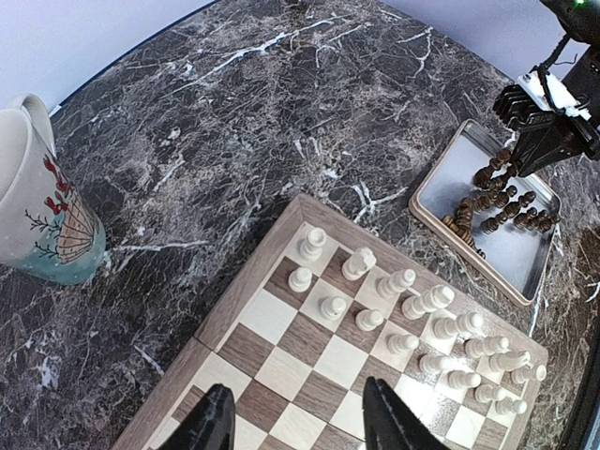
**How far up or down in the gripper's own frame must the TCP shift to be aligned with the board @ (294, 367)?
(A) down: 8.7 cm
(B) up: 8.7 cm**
(A) down: 8.7 cm

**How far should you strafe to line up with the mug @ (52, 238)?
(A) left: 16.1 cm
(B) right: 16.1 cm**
(A) left: 16.1 cm

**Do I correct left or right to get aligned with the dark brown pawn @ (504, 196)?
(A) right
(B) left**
(A) right

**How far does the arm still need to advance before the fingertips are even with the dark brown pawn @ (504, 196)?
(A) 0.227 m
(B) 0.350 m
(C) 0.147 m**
(A) 0.227 m

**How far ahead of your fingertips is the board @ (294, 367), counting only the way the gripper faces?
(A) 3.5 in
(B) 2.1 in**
(A) 3.5 in

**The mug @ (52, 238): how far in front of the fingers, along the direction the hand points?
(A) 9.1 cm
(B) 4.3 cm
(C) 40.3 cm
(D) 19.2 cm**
(A) 9.1 cm

